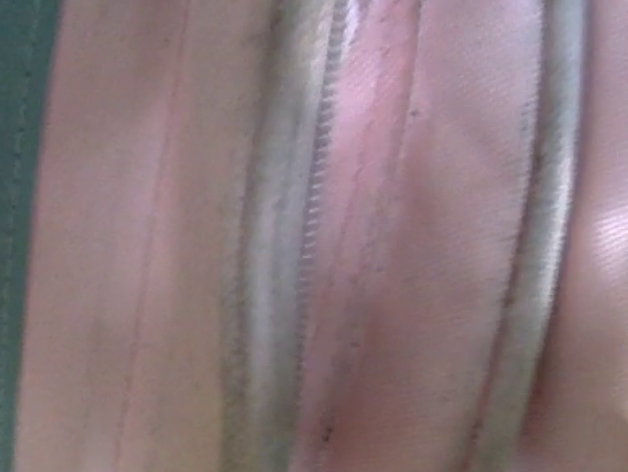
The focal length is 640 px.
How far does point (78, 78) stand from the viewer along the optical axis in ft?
0.32

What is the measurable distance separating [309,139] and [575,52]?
3.7 cm

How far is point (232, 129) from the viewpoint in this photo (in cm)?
8.6

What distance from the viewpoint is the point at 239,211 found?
8.6cm

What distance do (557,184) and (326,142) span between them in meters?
0.03

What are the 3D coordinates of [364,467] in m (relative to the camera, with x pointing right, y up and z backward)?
(0.008, -0.035, -0.092)

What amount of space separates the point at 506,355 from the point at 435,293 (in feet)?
0.04

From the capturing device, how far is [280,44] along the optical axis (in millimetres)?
83

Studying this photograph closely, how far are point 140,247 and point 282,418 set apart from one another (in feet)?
0.11

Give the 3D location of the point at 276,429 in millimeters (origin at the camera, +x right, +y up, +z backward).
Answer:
(-5, -27, -89)

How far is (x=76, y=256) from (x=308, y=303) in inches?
1.44

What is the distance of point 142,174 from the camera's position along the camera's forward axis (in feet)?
0.31

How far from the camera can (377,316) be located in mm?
92

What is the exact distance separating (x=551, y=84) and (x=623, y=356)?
0.124 ft

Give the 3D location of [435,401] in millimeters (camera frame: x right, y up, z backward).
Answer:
(17, -24, -89)

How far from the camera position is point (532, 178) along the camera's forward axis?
0.277 feet

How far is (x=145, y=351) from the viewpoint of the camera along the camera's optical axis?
9.4 centimetres

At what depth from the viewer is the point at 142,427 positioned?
9.5 centimetres
